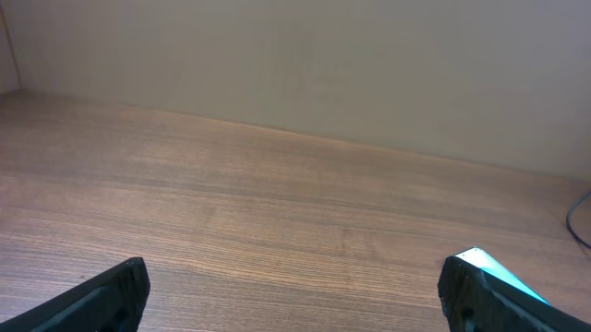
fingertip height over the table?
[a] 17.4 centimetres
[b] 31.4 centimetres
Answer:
a
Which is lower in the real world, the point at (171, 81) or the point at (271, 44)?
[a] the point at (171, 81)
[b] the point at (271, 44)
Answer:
a
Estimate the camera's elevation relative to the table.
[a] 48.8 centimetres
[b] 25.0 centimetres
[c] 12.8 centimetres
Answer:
b
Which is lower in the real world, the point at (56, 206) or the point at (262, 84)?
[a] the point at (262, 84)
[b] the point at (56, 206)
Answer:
b
